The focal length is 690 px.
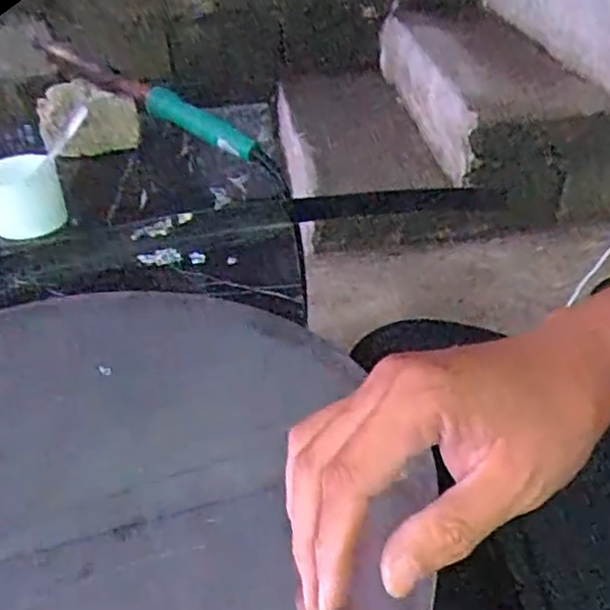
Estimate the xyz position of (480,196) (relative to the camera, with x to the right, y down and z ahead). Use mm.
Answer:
(408, -252, 1610)

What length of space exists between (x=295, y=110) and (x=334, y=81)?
0.685ft

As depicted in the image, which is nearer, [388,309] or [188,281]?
[188,281]

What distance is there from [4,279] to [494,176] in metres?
1.269

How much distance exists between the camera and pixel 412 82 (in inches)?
87.28

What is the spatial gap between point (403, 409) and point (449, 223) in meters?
1.440

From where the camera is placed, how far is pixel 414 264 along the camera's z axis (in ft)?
5.435

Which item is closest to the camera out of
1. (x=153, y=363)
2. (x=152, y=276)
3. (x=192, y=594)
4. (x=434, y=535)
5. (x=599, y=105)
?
(x=434, y=535)

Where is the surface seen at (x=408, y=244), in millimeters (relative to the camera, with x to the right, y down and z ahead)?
(248, -144, 1650)

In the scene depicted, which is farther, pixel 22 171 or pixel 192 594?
pixel 22 171

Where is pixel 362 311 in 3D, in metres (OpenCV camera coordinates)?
(0.134, 0.015, 1.601)

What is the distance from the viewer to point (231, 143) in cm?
65.8

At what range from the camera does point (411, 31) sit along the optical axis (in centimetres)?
195.0

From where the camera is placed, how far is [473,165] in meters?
1.674

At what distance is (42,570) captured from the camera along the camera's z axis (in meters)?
0.323

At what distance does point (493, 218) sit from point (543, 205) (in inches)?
5.09

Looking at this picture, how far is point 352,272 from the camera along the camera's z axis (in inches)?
62.67

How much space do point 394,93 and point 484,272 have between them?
94.1 cm

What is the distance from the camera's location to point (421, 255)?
1.666 metres

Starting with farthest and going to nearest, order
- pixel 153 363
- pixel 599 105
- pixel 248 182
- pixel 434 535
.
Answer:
1. pixel 599 105
2. pixel 248 182
3. pixel 153 363
4. pixel 434 535

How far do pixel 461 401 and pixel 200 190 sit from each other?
1.745 ft

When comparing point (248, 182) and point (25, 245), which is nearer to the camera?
point (25, 245)

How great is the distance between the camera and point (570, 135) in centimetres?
159.1
